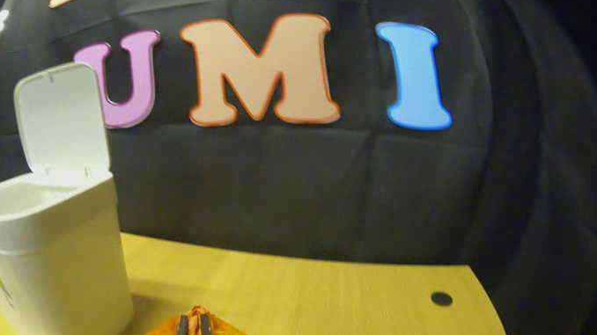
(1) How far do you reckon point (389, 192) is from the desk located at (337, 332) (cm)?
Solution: 37.3 cm
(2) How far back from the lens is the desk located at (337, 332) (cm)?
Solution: 38.5 cm
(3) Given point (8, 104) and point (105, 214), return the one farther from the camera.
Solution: Point (8, 104)
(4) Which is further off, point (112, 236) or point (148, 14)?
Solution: Point (148, 14)
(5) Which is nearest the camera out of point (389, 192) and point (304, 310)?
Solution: Point (304, 310)
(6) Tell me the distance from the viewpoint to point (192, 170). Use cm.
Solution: 66.6 cm
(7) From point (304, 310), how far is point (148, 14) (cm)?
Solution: 87.0 cm
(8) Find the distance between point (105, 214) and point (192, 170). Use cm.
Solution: 39.2 cm
